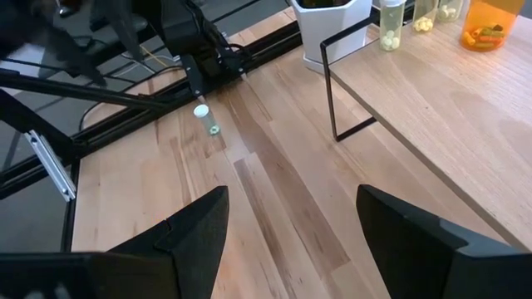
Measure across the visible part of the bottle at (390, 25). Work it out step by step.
Actual span ~ 2.2 cm
Edge pixels: (380, 25), (401, 25)
Span in the image = 401 - 380 = 21 px
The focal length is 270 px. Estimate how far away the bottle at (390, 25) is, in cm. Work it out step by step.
Distance from the camera = focal length * actual span / span in the image = 270 * 2.2 / 21 = 28.3 cm
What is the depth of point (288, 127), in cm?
48.2
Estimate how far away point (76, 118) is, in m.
0.637
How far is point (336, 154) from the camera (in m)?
0.424
